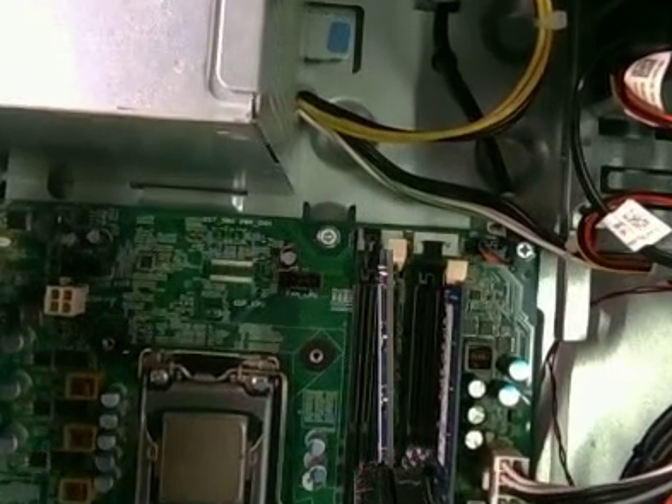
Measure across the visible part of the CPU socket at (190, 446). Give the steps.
Actual size ≈ 5.0 cm
Edge pixels: (138, 445), (280, 450)
Size in pixels = √((280 - 138)² + (450 - 445)²) = 142 px
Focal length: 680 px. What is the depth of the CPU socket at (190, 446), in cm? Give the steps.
Depth = focal length × actual size / size in pixels = 680 × 5.0 / 142 = 23.9 cm
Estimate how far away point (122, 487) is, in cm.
24.0
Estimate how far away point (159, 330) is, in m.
0.24
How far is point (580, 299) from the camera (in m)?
0.26
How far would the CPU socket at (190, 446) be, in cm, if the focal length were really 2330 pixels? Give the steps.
Depth = focal length × actual size / size in pixels = 2330 × 5.0 / 142 = 82.0 cm
